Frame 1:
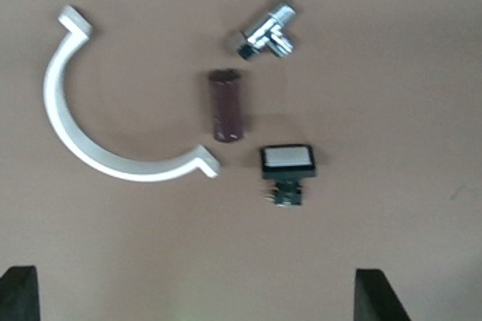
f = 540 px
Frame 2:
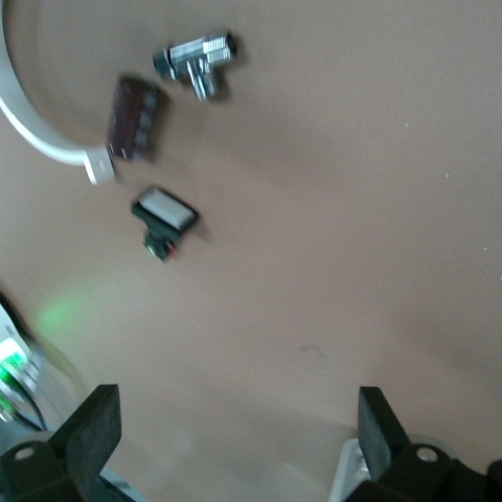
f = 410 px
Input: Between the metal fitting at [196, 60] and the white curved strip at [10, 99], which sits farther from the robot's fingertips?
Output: The white curved strip.
